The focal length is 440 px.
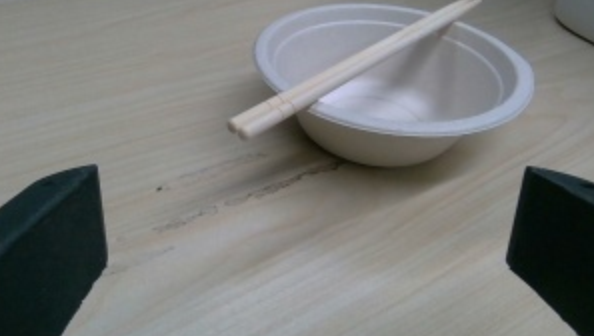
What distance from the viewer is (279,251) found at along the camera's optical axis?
179 mm

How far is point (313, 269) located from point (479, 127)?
0.086 metres

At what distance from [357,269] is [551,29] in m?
0.309

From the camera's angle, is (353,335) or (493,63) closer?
(353,335)

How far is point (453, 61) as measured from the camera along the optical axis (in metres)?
0.250

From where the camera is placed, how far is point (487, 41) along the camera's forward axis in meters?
0.237

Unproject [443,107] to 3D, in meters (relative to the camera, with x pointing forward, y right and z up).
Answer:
(0.251, 0.082, 0.035)

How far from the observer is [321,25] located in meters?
0.258

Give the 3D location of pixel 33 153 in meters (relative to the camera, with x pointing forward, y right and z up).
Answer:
(0.215, -0.137, 0.008)

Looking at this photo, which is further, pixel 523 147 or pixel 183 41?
pixel 183 41

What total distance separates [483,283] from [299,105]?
0.099 m

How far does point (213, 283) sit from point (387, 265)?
0.226 ft

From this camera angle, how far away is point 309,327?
155 mm

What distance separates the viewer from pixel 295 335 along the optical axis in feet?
0.501

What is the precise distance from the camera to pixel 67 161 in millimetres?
213

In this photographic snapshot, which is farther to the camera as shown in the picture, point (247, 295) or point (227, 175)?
point (227, 175)

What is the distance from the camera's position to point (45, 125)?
0.768 ft

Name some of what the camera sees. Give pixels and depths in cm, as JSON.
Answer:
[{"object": "bowl", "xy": [405, 125], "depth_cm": 17.2}]
